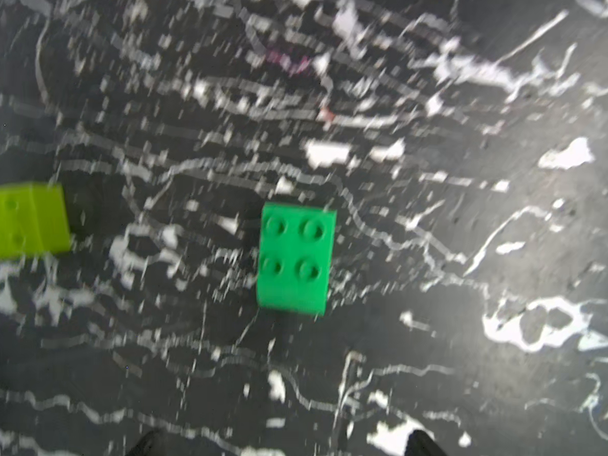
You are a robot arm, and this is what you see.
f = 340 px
Where should a highlight box go to cover the lime-green brick located at <22, 221>, left or right?
Left.
If the dark green brick located at <294, 256> started tipping sideways toward the lime-green brick located at <22, 221>, which side of the dark green brick located at <294, 256>, right or left as the camera sees it, would need a brace?
Left.
